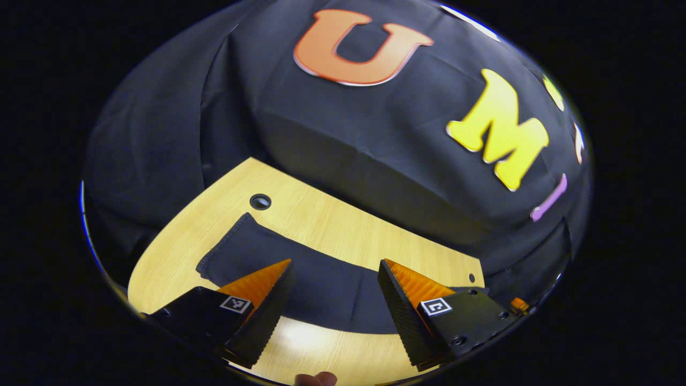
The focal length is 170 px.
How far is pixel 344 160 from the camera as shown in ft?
1.423

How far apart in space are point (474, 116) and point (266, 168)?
23.88 inches

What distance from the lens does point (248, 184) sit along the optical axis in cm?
41.9

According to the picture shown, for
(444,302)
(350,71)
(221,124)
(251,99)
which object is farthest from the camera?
(221,124)

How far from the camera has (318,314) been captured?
0.241 metres

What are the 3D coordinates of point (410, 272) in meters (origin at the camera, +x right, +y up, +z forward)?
(0.053, -0.066, 0.114)

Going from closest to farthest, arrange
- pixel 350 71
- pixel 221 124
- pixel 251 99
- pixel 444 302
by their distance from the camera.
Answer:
pixel 444 302
pixel 350 71
pixel 251 99
pixel 221 124

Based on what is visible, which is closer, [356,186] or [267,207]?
[267,207]

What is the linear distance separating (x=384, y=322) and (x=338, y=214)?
34.4 centimetres

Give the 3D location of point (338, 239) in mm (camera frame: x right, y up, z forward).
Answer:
(-8, -119, 408)

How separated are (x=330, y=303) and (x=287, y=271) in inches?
8.73

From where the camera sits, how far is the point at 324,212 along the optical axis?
1.513 feet

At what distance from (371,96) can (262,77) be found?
0.294m

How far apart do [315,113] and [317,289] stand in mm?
437

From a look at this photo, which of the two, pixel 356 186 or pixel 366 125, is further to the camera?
pixel 356 186

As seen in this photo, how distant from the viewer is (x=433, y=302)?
2.60 inches

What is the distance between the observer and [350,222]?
47.1 centimetres

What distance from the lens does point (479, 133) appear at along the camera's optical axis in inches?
11.40

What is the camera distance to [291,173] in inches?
20.20

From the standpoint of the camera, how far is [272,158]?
19.48 inches

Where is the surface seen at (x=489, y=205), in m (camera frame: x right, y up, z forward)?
(0.467, -0.029, 0.396)

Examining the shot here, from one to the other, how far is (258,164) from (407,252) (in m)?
0.558

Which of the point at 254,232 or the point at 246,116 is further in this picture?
the point at 246,116
